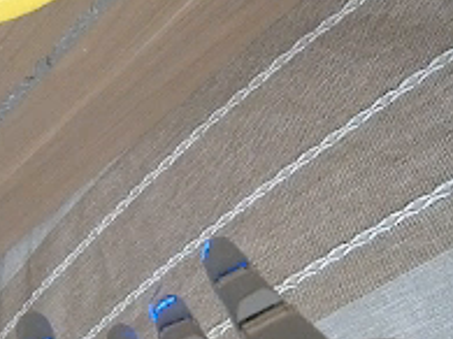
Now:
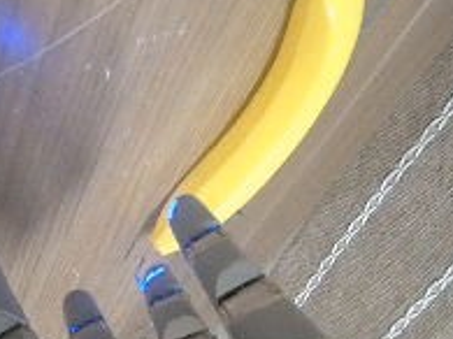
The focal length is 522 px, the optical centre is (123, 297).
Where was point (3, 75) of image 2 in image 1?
out of view
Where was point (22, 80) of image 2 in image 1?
out of view
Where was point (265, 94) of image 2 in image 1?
out of view
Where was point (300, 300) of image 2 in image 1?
[113, 220]
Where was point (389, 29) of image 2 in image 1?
out of view
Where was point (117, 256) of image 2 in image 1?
out of view
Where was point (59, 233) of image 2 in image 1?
out of view
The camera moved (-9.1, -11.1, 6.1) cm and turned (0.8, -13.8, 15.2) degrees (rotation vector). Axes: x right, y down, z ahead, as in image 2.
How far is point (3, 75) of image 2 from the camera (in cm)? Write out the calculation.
In image 1: out of view, so can't triangulate
Depth ≈ 15.3 cm
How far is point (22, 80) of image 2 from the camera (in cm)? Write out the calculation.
In image 1: out of view, so can't triangulate
Depth ≈ 16.0 cm
